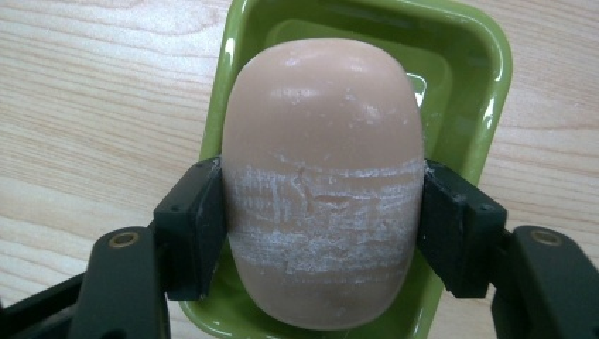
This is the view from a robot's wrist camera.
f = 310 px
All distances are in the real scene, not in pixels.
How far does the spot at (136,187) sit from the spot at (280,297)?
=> 94 millimeters.
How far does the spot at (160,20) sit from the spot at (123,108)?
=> 42 millimeters.
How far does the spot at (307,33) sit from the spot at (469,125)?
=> 71 millimeters.
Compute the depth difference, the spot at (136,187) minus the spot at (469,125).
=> 36 millimeters.
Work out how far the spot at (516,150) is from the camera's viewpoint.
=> 133 millimeters.
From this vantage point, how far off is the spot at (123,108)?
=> 137 millimeters.
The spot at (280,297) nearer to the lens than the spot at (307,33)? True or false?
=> True.
